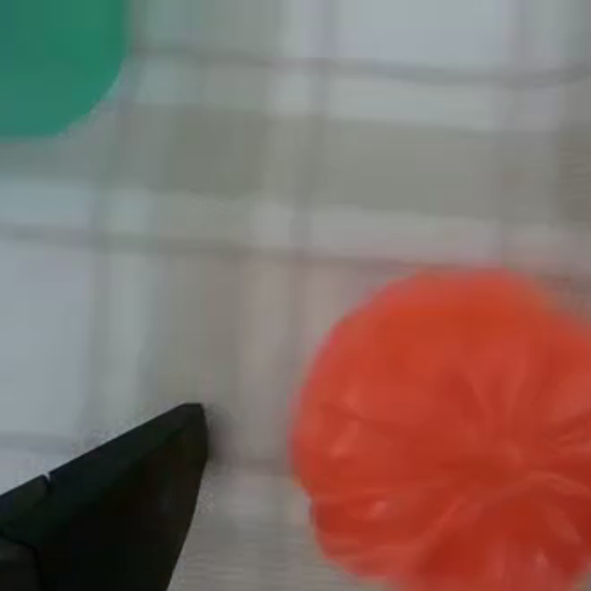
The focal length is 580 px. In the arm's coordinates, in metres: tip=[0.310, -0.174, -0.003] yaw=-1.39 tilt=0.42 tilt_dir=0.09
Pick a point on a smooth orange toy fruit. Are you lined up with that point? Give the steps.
Smooth orange toy fruit: pixel (470, 446)
Where the gripper would land: (388, 429)
Gap right in the image ≈ 0.005 m
Gap up in the image ≈ 0.002 m
Image right, in the arm's axes = (cos(yaw), sin(yaw)) = (cos(-1.39), sin(-1.39)) = (0.180, -0.984)
Image up, in the arm's axes = (-sin(yaw), cos(yaw)) = (0.984, 0.180)
Move = gap right · image right + gap up · image up = 0.005 · (0.180, -0.984) + 0.002 · (0.984, 0.180) = (0.003, -0.005) m
Target = tip + move = (0.310, -0.174) + (0.003, -0.005) = (0.313, -0.179) m
Distance to move = √(0.003² + (-0.005)²) = 0.006 m
Lined up (within 0.02 m)? 0.006 < 0.02, so yes
